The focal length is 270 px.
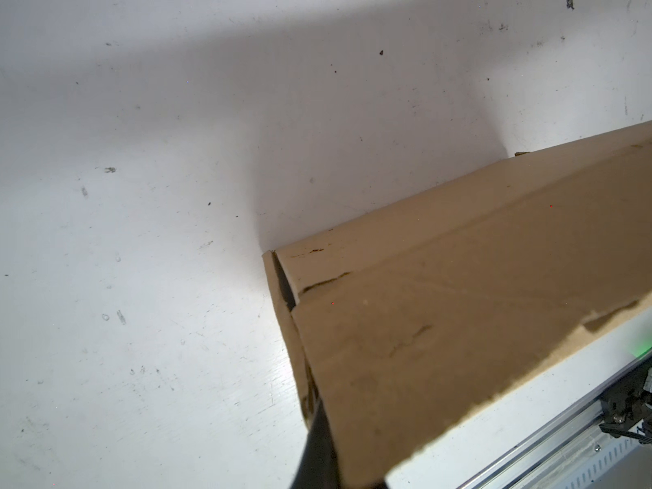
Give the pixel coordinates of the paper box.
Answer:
(475, 296)

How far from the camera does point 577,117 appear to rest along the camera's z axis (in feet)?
1.04

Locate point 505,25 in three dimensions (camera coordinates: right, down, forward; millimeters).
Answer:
(191, -217, 280)

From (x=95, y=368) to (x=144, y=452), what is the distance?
0.271 ft

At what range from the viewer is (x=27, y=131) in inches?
7.98

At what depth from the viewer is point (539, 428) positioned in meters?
0.36

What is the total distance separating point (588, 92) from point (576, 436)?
0.43 metres

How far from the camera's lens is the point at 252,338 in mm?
258

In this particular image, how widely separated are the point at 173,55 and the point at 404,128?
0.21 metres

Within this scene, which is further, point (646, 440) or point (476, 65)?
point (646, 440)

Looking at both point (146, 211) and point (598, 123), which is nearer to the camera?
point (146, 211)

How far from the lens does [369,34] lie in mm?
249

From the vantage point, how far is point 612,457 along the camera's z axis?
40.2cm

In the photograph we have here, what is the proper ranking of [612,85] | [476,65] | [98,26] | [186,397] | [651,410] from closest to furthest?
1. [98,26]
2. [186,397]
3. [476,65]
4. [612,85]
5. [651,410]

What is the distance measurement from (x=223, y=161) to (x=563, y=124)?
1.259 ft

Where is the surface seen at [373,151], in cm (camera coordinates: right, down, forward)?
(4.7, -8.4, 26.4)

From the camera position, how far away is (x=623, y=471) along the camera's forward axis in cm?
41.1

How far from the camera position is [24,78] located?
0.652 feet
